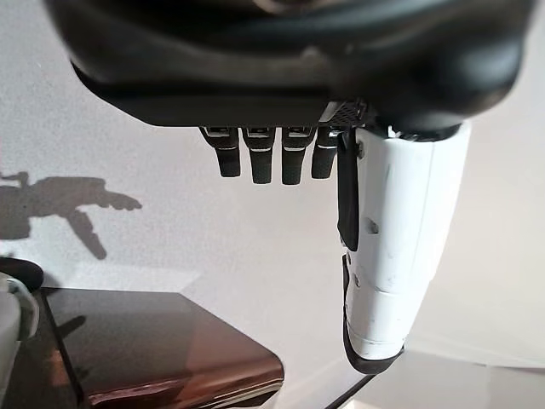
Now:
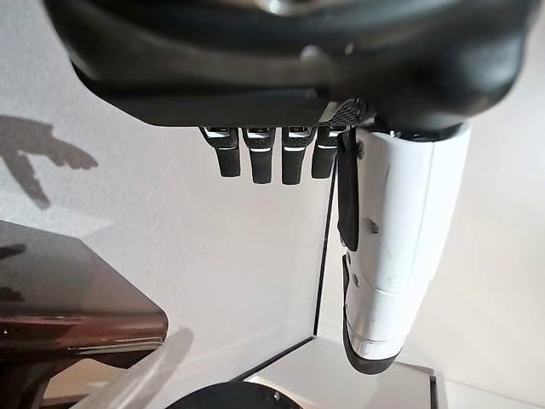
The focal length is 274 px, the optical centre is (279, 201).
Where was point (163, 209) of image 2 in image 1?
[238, 251]
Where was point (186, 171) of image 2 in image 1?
[250, 212]
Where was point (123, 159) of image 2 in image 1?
[199, 215]
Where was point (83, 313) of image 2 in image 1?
[219, 367]
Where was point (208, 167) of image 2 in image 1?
[267, 203]
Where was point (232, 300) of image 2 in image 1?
[314, 325]
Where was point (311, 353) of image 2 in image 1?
[402, 369]
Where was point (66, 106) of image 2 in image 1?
[151, 183]
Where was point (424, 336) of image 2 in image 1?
[528, 335]
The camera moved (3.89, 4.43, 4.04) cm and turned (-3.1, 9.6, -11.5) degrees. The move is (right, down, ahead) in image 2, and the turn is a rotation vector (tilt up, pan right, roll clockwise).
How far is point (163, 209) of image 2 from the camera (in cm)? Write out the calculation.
In image 1: (238, 251)
Lens distortion: small
With the camera's turn undone = (238, 251) rotated by (3.1, -9.6, 11.5) degrees = (182, 224)
Disparity in x = 182 - 163 = 19 px
Pixels from centre = 182 - 279 = -97 px
Depth = (focal length * move right - pixels from centre * move ahead) / disparity = (274 * 3.89 - (-97) * 4.04) / 19 = (1065.86 - (-391.88)) / 19 = 1457.74 / 19 = 76.7 cm
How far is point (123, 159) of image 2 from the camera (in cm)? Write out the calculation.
In image 1: (199, 215)
Lens distortion: small
With the camera's turn undone = (199, 215) rotated by (3.1, -9.6, 11.5) degrees = (147, 179)
Disparity in x = 147 - 123 = 24 px
Pixels from centre = 147 - 279 = -132 px
Depth = (focal length * move right - pixels from centre * move ahead) / disparity = (274 * 3.89 - (-132) * 4.04) / 24 = (1065.86 - (-533.28)) / 24 = 1599.14 / 24 = 66.6 cm
